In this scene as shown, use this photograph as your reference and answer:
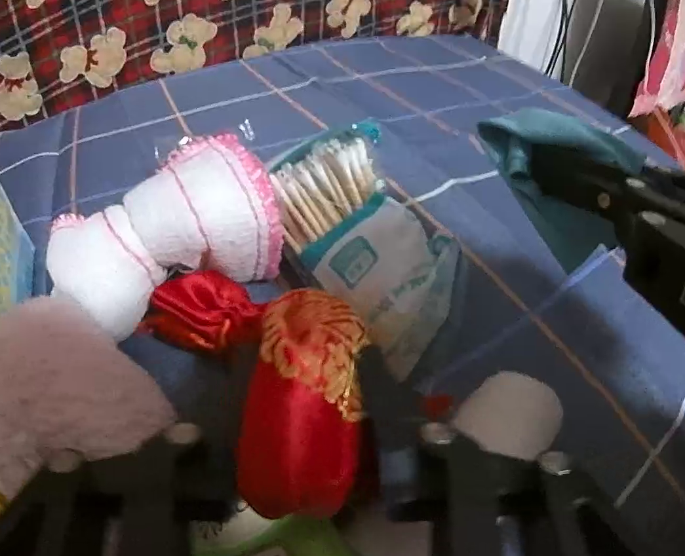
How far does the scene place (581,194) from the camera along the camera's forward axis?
0.386 feet

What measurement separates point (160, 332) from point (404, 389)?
99mm

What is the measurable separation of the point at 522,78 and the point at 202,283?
0.433 metres

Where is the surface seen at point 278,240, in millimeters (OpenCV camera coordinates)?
(-25, -15, 155)

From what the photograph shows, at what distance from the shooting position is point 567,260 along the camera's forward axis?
137mm

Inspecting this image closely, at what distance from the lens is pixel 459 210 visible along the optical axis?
219 mm

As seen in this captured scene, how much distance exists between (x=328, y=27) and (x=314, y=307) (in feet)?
1.426

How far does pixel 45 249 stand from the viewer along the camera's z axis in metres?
0.179

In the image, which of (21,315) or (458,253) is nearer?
(21,315)

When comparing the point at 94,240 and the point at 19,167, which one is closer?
the point at 94,240

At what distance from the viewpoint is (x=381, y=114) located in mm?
297

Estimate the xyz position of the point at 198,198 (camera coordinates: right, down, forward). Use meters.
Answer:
(-0.052, -0.029, 0.135)

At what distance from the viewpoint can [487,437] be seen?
106mm

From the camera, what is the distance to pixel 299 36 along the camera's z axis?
0.407 metres

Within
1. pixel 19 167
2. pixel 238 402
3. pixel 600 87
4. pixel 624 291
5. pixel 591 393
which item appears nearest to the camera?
pixel 238 402

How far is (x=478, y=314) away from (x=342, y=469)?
0.112m

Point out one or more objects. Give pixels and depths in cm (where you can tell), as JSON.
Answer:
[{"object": "fluffy mauve puff", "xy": [59, 391]}, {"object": "red satin pouch", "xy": [298, 437], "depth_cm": 7.9}]

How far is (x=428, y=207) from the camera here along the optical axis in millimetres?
219
